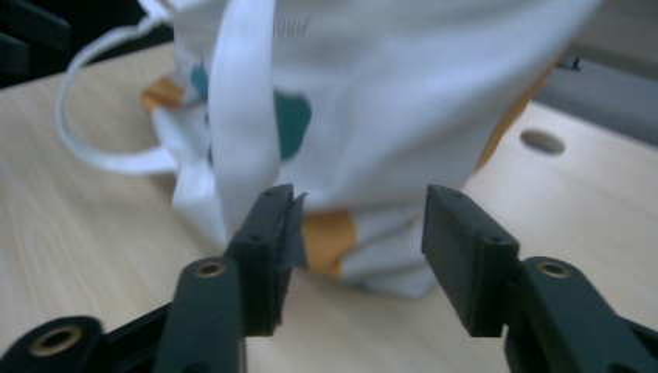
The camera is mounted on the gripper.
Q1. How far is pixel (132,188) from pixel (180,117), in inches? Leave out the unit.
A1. 3.3

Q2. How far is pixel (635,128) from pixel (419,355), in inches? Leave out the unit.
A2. 87.2

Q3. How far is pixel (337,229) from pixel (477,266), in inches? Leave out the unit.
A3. 5.2

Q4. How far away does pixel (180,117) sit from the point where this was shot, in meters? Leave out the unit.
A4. 0.296

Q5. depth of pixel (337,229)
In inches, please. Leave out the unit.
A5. 7.9

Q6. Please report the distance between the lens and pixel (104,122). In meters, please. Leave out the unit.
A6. 0.388

